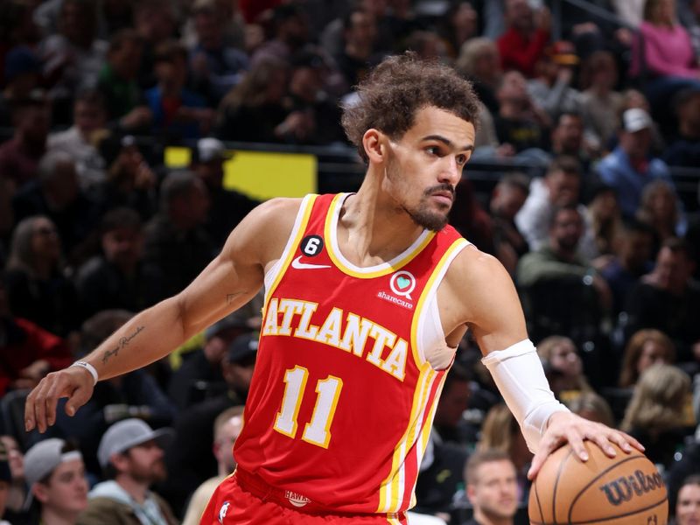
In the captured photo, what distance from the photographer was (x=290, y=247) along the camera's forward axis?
733 cm

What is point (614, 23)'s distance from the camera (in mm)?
27437

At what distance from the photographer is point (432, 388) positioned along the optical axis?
7.10 metres

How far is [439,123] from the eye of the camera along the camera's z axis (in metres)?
7.02

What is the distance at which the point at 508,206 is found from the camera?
65.0 ft

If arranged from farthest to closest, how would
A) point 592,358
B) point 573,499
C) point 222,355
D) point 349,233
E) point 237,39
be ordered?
point 237,39, point 592,358, point 222,355, point 349,233, point 573,499

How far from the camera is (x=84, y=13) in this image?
1984cm

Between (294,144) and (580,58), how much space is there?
721 centimetres

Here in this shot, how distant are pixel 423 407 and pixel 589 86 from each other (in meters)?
18.2

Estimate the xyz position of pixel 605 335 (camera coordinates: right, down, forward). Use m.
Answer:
(1.96, 0.56, 18.55)

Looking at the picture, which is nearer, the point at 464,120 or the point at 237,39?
the point at 464,120

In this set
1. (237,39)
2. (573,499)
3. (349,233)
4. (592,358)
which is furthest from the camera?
(237,39)

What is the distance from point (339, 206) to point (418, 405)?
0.81 metres

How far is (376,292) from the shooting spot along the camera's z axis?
7.04 m

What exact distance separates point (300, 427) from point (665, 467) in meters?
9.17

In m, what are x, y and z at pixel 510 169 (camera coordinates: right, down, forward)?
(1.43, -0.83, 21.47)

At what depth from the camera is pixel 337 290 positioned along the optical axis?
7.09 metres

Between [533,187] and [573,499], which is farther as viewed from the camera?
[533,187]

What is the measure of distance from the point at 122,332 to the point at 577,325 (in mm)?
11359

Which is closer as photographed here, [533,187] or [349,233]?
[349,233]

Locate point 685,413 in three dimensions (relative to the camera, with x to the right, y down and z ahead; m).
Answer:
(2.28, 1.02, 16.37)

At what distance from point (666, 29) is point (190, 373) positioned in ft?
39.2

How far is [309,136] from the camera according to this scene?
20.2 metres
